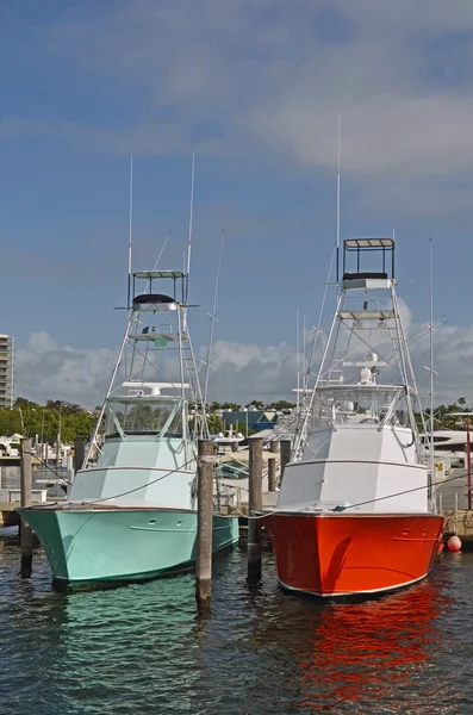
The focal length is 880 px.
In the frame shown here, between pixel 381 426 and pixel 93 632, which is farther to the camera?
pixel 381 426

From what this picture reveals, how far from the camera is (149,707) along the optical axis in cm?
1369

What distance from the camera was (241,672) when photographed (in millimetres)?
15555

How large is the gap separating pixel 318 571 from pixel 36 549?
14825 mm

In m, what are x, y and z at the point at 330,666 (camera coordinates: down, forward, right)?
(5.61, 15.98, 1.71)

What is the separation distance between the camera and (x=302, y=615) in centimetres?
1995

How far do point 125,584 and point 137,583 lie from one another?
46 centimetres

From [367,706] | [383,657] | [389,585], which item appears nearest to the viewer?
[367,706]

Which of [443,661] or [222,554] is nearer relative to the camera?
[443,661]

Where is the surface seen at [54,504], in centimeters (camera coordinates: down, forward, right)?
(409, 2450, -507)

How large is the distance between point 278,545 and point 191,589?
9.60 feet

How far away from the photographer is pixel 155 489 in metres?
25.0

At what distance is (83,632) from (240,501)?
55.4ft

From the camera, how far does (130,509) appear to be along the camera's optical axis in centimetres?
2245

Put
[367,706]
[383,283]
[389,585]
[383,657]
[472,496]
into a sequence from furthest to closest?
[472,496]
[383,283]
[389,585]
[383,657]
[367,706]

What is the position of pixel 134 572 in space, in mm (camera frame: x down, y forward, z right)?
(5690, 23328, -2711)

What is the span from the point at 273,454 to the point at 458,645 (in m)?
24.4

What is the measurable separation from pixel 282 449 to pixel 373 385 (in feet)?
19.6

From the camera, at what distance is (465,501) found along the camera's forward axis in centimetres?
3528

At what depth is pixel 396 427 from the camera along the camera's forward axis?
24.4 metres

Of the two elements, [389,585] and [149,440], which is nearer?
[389,585]

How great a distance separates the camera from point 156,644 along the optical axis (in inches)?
685

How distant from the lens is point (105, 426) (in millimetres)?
28078
